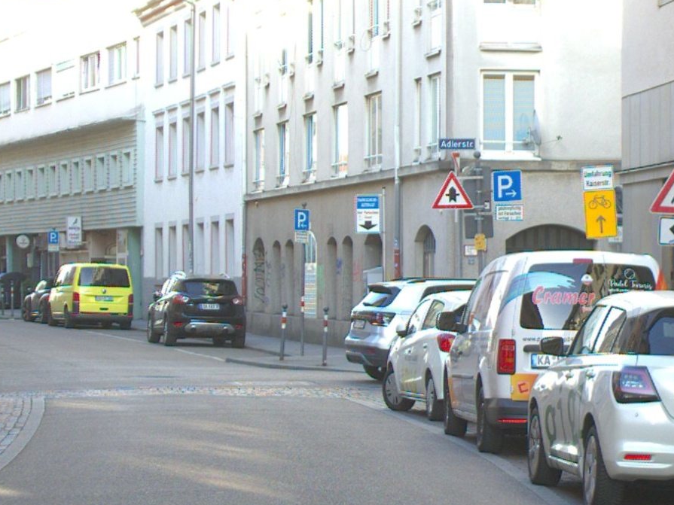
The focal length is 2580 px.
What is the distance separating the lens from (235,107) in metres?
72.3

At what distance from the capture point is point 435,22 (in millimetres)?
48937

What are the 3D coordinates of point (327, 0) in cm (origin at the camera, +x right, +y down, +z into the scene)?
(-21, -578, 5962)

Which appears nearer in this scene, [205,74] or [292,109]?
[292,109]

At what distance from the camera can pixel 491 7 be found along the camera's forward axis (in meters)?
46.1

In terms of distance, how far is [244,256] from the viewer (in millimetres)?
72160

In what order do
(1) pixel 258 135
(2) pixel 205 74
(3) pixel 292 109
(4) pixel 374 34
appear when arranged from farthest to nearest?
(2) pixel 205 74
(1) pixel 258 135
(3) pixel 292 109
(4) pixel 374 34

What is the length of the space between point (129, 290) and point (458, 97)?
92.9 feet

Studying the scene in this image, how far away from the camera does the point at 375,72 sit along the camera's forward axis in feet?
179

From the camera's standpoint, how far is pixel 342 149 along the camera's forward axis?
190 ft

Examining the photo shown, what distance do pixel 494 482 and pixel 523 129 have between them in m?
27.6

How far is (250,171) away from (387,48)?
1744 centimetres

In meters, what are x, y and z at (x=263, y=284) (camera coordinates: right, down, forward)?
(-1.93, 0.82, 67.54)

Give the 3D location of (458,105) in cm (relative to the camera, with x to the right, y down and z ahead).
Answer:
(224, -269, 4766)

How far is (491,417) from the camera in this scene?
24.2 meters

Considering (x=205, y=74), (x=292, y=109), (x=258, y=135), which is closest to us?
(x=292, y=109)

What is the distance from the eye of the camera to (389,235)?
53002 millimetres

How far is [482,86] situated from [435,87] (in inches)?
114

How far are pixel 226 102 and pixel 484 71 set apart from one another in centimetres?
2841

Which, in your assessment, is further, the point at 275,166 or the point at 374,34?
the point at 275,166

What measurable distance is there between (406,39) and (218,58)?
77.9 feet

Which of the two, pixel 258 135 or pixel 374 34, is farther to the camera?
pixel 258 135

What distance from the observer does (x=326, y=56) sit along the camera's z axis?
5969cm
